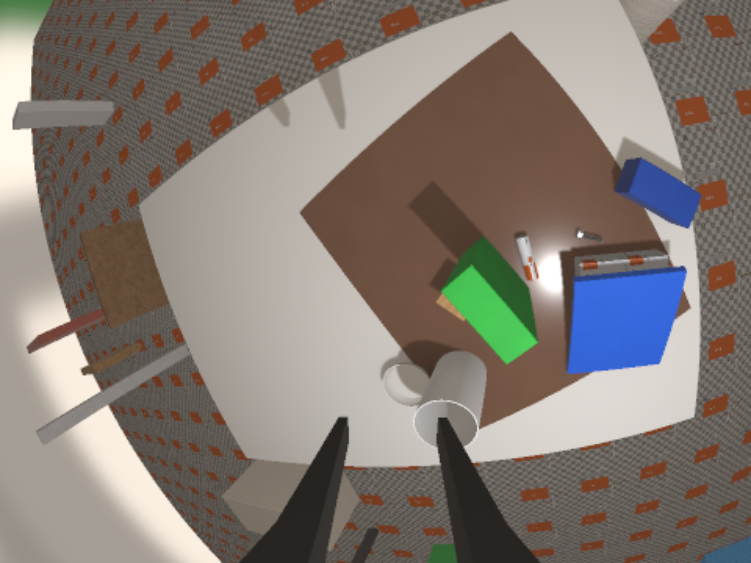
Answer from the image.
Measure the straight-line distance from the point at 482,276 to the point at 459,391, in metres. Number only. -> 0.151
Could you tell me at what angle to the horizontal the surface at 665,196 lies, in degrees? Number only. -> 0
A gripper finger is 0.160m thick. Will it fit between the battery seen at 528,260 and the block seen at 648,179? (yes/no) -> No.
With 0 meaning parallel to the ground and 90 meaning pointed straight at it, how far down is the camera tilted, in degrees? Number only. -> 63
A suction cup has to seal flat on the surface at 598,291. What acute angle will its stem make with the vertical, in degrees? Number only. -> 21
